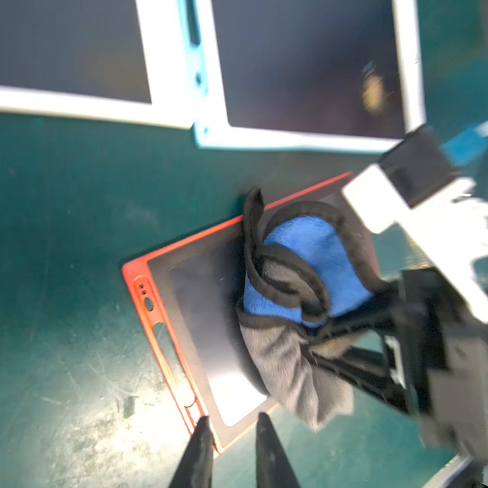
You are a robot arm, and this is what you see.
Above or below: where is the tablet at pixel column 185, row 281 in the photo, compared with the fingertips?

above

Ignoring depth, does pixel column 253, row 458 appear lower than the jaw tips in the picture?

yes

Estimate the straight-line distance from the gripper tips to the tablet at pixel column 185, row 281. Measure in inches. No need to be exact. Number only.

4

